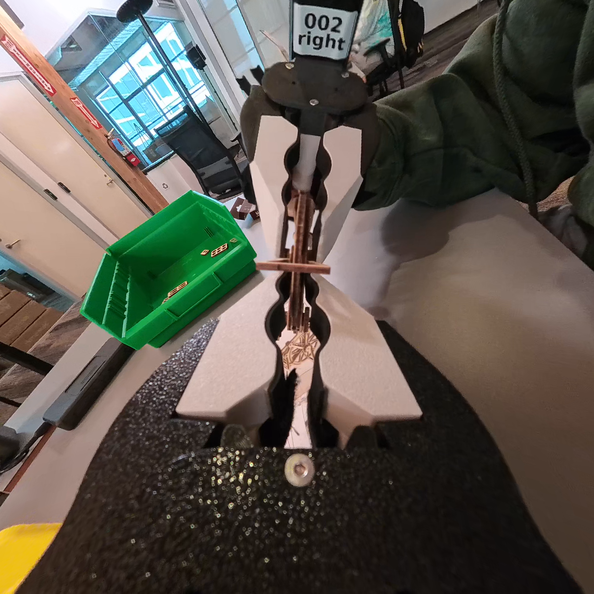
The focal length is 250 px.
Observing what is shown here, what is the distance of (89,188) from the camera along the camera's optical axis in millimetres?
3956

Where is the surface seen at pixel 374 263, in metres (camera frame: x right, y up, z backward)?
(0.085, 0.037, -0.274)

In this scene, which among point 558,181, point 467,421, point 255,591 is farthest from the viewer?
point 558,181

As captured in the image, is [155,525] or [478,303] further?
[478,303]

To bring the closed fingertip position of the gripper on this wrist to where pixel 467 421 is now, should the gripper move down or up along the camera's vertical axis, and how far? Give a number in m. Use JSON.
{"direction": "down", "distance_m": 0.046}

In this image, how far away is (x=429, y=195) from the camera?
11.14 inches

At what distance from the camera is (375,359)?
79 mm

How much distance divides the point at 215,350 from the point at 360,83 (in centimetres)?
20.6

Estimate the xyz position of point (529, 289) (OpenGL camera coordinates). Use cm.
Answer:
(16.9, 0.6, -18.2)

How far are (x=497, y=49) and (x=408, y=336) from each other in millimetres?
246

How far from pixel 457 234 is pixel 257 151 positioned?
210 mm

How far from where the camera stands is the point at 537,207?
0.770 feet

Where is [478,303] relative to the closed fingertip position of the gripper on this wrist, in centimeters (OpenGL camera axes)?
(13.9, -2.0, -3.9)

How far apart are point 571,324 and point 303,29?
25.4 cm

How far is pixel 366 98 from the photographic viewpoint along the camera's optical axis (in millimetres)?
171

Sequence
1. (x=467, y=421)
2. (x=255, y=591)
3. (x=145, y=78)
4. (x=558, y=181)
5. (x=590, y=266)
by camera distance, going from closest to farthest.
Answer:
(x=255, y=591)
(x=467, y=421)
(x=590, y=266)
(x=558, y=181)
(x=145, y=78)

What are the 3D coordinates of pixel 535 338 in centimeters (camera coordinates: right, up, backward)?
(15.3, -2.6, -15.9)

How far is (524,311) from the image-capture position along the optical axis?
173 mm

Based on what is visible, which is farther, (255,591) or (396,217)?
(396,217)

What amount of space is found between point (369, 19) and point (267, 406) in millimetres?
3193

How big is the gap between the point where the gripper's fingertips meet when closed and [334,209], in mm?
42

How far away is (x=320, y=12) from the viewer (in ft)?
0.50

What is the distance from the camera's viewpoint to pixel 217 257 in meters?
0.47

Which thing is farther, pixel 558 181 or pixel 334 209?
pixel 558 181

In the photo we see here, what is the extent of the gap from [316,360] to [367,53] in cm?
332.6

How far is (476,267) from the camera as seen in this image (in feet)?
0.70

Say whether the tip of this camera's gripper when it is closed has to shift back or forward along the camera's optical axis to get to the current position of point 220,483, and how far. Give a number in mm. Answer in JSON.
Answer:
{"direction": "back", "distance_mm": 104}
